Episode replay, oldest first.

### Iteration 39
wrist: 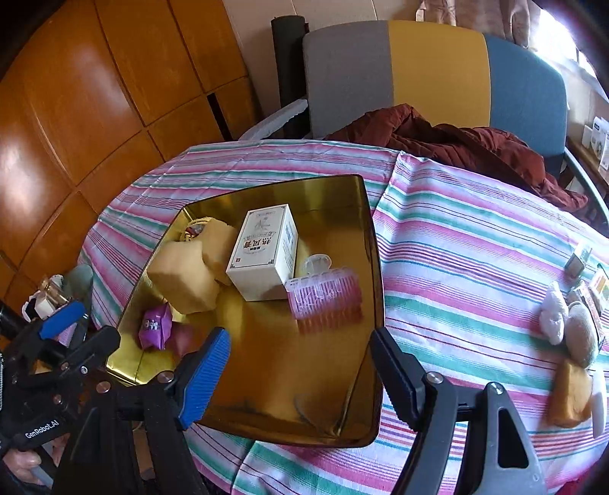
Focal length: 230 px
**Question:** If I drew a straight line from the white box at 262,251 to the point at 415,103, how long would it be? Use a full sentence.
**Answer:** From the white box at 262,251 to the point at 415,103 it is 85 cm.

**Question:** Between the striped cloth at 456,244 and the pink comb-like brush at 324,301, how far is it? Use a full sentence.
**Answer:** The distance separating the pink comb-like brush at 324,301 and the striped cloth at 456,244 is roughly 18 cm.

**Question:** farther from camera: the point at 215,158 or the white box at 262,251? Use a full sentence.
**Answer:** Depth comparison of the point at 215,158 and the white box at 262,251: the farther is the point at 215,158.


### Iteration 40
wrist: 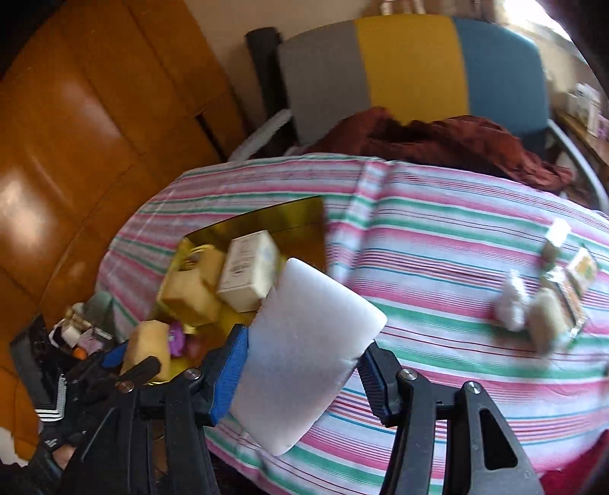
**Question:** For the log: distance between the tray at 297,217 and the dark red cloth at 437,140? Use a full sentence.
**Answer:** The distance of the tray at 297,217 from the dark red cloth at 437,140 is about 38 cm.

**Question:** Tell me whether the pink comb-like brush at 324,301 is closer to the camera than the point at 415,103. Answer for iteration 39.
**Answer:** yes

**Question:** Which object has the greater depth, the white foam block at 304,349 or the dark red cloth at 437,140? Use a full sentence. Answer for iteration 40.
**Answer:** Out of the white foam block at 304,349 and the dark red cloth at 437,140, the one further from the camera is the dark red cloth.


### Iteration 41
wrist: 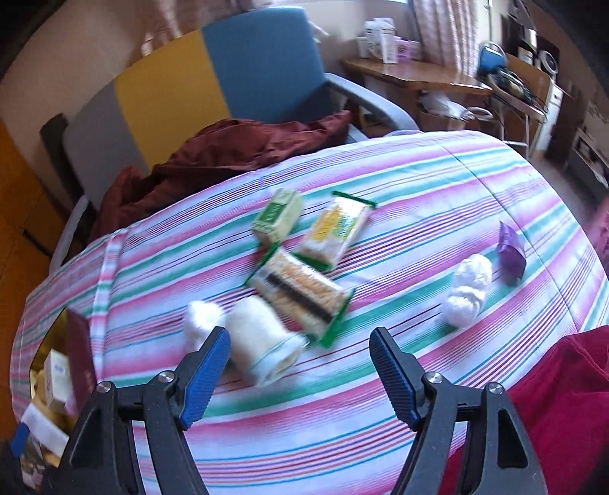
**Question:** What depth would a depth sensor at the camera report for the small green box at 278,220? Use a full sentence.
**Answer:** The range from the camera to the small green box at 278,220 is 26 cm.

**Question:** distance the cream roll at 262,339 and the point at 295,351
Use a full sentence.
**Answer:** As the crow flies, the cream roll at 262,339 to the point at 295,351 is 3 cm.

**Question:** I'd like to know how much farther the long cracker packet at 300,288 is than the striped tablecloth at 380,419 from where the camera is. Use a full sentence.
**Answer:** The camera's distance to the long cracker packet at 300,288 is greater than its distance to the striped tablecloth at 380,419 by 6 cm.

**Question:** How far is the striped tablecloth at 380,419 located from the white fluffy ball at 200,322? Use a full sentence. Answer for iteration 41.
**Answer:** The Euclidean distance from the striped tablecloth at 380,419 to the white fluffy ball at 200,322 measures 19 cm.

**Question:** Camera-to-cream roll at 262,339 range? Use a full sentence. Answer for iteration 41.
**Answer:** Seen from the camera, the cream roll at 262,339 lies at a depth of 18 cm.

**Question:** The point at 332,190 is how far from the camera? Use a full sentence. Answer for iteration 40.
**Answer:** Measured from the camera, the point at 332,190 is 40 cm away.

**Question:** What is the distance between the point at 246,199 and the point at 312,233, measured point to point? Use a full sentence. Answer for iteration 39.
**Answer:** Between the point at 246,199 and the point at 312,233, the distance is 11 cm.

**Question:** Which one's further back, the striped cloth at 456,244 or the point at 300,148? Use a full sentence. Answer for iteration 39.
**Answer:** In terms of distance to the camera, between the striped cloth at 456,244 and the point at 300,148 the larger belongs to the point at 300,148.

